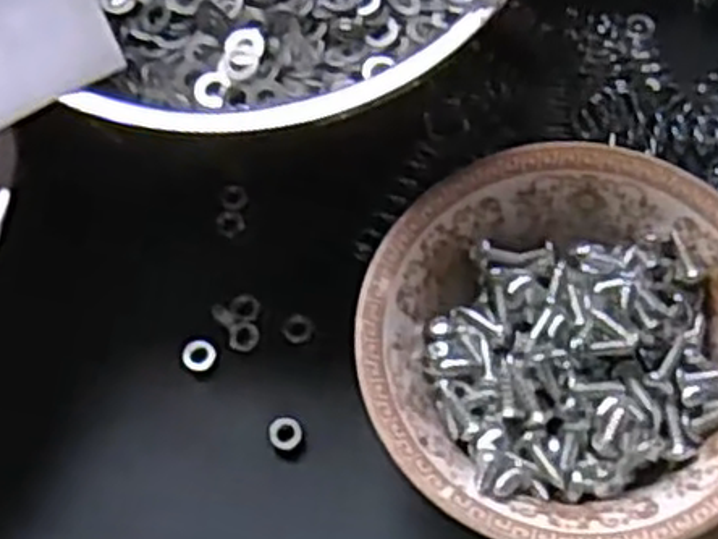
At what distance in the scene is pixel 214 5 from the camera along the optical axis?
33.4 centimetres

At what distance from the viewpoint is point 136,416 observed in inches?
12.98

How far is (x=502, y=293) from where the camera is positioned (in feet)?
1.023

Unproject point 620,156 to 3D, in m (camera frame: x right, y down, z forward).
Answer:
(0.079, -0.034, 0.310)

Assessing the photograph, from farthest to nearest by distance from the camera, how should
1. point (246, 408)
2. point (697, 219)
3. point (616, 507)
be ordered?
point (246, 408) → point (697, 219) → point (616, 507)

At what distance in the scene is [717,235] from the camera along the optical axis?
0.985ft

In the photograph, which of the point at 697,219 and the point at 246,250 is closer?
the point at 697,219

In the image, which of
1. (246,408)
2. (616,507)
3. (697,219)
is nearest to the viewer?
(616,507)

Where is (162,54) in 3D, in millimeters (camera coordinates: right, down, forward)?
(-62, -68, 333)

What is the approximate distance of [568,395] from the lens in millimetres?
295

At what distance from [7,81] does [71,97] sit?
1.9cm

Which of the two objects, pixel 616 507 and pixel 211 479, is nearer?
pixel 616 507

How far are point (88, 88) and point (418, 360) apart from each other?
0.399 feet

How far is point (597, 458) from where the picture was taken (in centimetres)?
29.1

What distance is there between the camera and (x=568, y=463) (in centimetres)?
28.6

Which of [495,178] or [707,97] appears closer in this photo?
[495,178]

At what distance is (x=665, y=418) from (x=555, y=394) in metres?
0.032

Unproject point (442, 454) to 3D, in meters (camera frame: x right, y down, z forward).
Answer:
(0.023, 0.050, 0.283)

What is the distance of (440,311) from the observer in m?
0.317

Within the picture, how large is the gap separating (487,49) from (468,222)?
0.084 meters

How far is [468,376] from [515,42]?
0.432 ft

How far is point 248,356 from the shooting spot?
0.340 metres

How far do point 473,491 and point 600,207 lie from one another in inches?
3.89
